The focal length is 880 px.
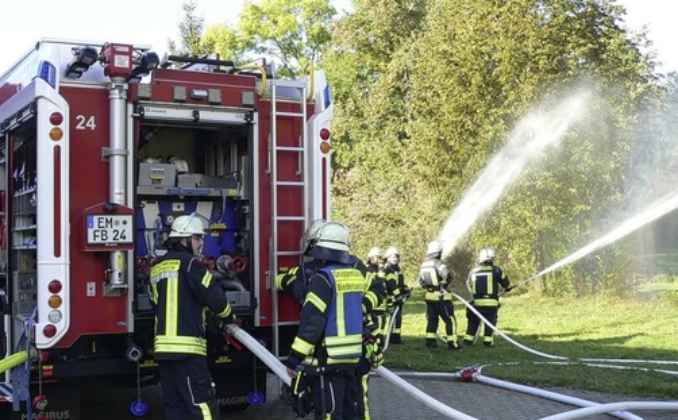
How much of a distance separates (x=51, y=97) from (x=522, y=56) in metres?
18.0

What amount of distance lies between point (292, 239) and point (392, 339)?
24.2 feet

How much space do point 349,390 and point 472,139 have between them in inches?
726

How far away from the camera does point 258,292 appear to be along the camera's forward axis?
24.4ft

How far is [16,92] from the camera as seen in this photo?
7.63 meters

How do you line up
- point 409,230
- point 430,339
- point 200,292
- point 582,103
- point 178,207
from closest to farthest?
point 200,292, point 178,207, point 430,339, point 582,103, point 409,230

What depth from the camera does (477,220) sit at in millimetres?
24799

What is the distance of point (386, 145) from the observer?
109 ft

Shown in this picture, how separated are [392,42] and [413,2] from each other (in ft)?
6.52

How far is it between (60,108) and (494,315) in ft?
30.0

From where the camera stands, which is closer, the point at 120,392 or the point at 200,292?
the point at 200,292

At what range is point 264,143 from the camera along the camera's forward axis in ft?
24.8

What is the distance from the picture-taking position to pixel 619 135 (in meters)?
22.6

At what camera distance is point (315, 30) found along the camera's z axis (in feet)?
144

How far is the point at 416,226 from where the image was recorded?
29350mm

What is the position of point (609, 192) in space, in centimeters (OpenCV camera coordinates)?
(686, -44, 2265)

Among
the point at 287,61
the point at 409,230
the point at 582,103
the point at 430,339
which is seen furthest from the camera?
the point at 287,61

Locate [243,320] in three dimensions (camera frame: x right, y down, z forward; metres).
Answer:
(-0.81, 0.94, 7.46)

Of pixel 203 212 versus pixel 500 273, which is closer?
pixel 203 212

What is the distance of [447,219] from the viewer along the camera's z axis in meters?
27.1

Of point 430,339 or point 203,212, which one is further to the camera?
point 430,339

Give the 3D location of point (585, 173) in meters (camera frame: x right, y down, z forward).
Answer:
(6.13, -0.91, 22.24)

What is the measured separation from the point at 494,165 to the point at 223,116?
675 inches
